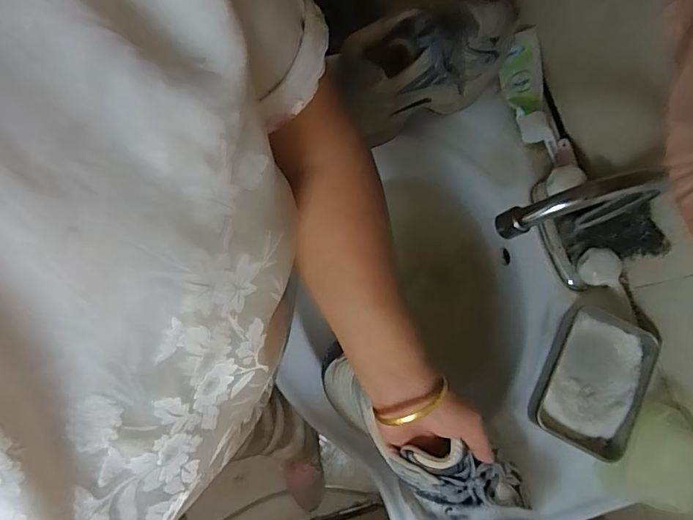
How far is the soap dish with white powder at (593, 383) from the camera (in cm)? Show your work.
Opposite edges: (620, 317), (569, 444)
Real size ≈ 14.9 cm
Apparent size = √((620 - 569)² + (444 - 317)²) = 137 px
Focal length ≈ 480 px
Distance from the camera = focal length · real size / apparent size = 480 · 14.9 / 137 = 52.2 cm
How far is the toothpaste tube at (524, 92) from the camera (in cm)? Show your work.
Opposite edges: (517, 32), (536, 143)
Real size ≈ 13.9 cm
Apparent size = √((536 - 517)² + (143 - 32)²) = 113 px
Distance from the camera = focal length · real size / apparent size = 480 · 13.9 / 113 = 59.0 cm
